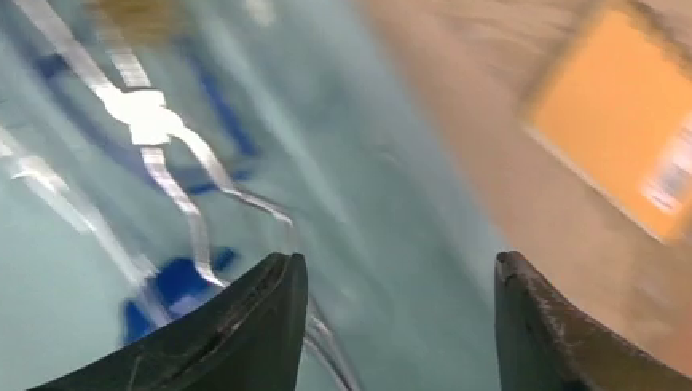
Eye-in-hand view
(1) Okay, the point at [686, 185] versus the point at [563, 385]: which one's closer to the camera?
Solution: point at [563, 385]
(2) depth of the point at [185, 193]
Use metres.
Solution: 0.285
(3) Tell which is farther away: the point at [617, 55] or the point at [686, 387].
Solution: point at [617, 55]
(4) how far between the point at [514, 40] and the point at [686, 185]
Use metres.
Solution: 0.116
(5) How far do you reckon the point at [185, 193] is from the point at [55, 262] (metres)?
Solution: 0.053
